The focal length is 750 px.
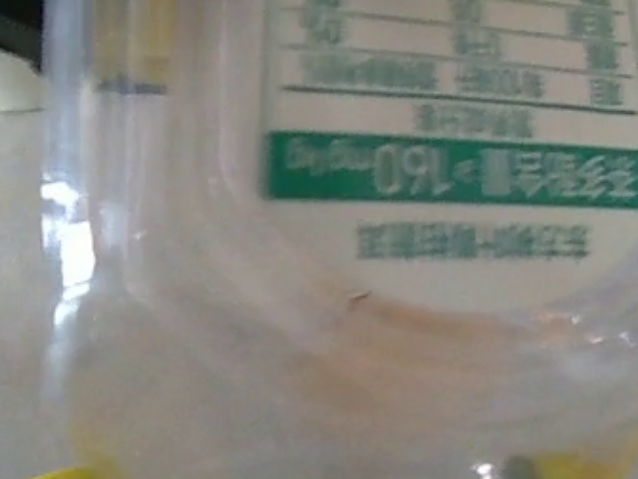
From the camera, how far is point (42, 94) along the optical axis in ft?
1.252

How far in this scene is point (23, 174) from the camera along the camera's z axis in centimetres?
36.5

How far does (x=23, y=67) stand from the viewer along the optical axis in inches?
14.39

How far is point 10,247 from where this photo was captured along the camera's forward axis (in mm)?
340
